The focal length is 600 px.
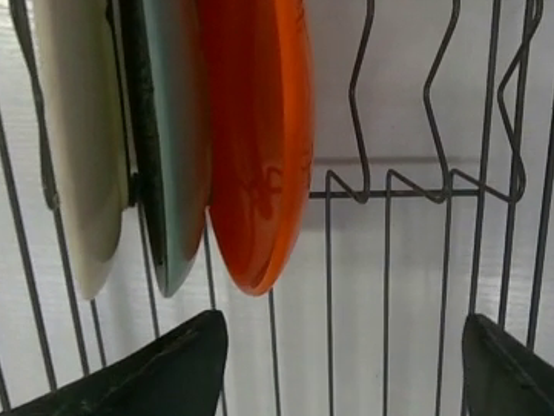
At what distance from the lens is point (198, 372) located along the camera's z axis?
12.9 centimetres

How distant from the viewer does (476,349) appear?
125mm

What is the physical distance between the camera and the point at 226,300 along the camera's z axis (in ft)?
1.09

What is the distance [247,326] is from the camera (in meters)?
0.34

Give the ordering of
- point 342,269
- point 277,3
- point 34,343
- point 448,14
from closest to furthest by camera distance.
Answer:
point 277,3
point 448,14
point 342,269
point 34,343

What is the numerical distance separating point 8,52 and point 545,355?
0.32 m

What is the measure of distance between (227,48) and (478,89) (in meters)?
0.15

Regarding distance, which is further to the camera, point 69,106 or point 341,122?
point 341,122

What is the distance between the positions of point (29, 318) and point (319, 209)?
0.17m

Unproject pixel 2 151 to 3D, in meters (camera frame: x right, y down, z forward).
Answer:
(-0.132, -0.027, 0.316)

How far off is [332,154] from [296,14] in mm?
144

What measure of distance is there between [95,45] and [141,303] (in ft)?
0.62

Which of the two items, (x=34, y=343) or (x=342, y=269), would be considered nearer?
(x=342, y=269)

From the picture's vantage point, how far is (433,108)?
0.29 meters

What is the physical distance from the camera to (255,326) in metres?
0.34

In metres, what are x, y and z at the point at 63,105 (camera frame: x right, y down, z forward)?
(-0.053, -0.026, 0.163)

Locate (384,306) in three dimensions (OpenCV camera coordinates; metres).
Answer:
(0.059, 0.055, 0.325)

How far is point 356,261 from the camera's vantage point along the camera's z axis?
0.32 meters

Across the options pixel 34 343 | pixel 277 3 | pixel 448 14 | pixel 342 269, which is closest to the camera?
pixel 277 3

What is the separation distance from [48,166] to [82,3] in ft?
0.52

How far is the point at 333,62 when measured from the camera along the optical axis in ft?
0.94

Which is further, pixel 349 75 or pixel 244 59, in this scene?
pixel 349 75

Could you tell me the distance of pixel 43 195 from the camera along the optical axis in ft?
1.06
